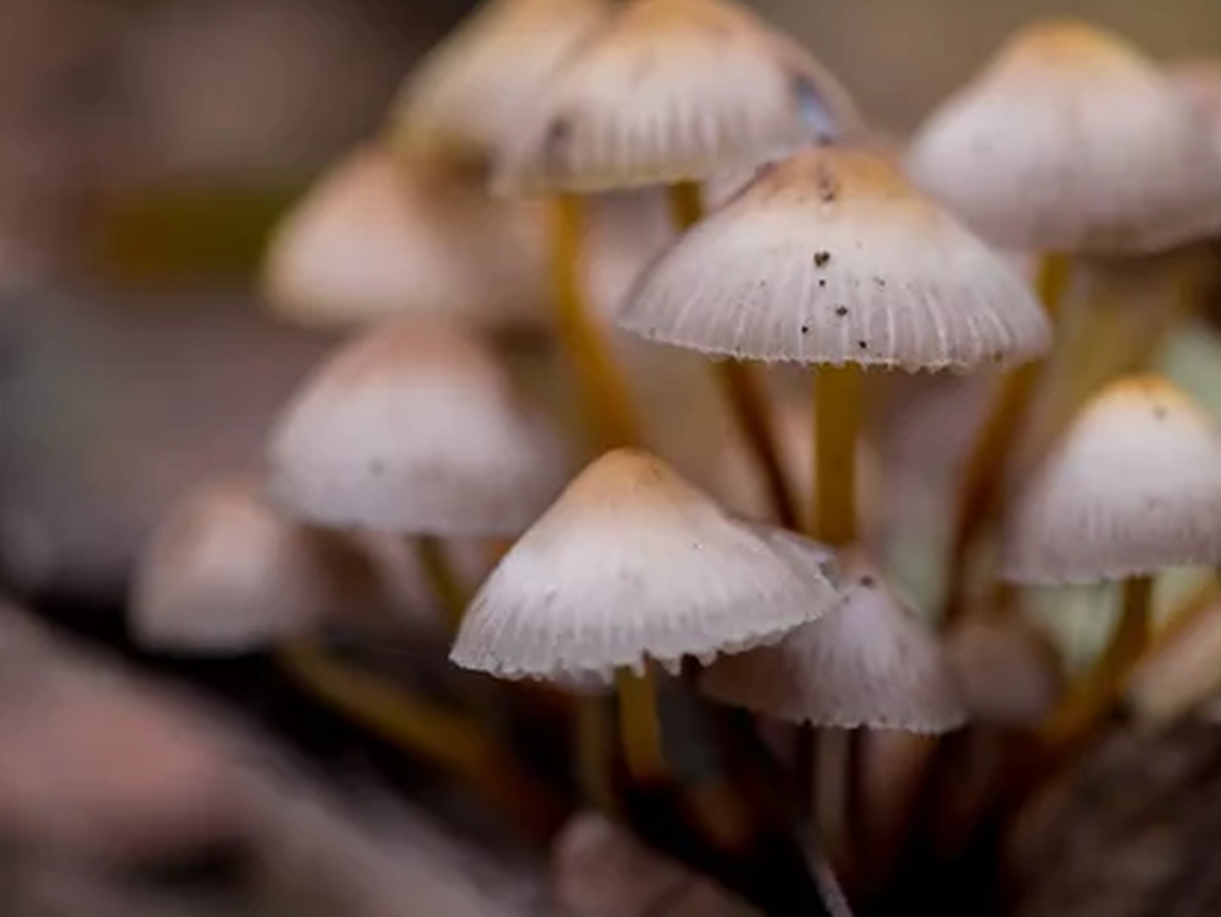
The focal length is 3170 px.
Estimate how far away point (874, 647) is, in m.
0.185
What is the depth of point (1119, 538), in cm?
18.4
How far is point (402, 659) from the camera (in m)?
0.243
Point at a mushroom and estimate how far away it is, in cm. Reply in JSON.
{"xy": [1066, 193], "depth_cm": 19.5}
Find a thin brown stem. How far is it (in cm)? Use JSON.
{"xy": [588, 331], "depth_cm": 21.2}
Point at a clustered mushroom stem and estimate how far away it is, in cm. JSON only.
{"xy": [998, 440], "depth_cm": 21.0}
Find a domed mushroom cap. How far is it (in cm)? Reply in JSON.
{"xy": [836, 275], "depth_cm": 17.9}
